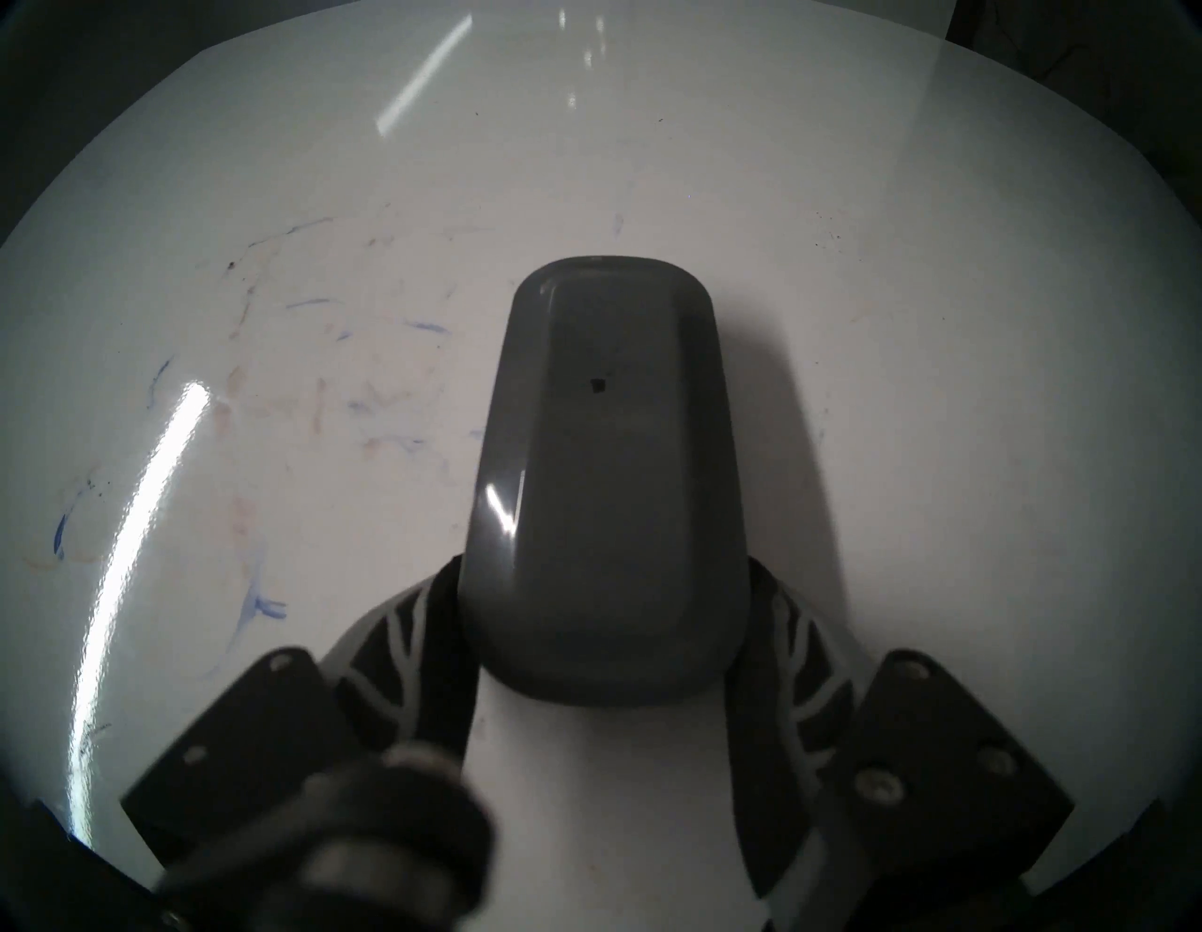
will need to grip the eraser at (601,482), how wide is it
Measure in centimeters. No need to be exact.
~6 cm
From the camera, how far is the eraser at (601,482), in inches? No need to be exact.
~4 in
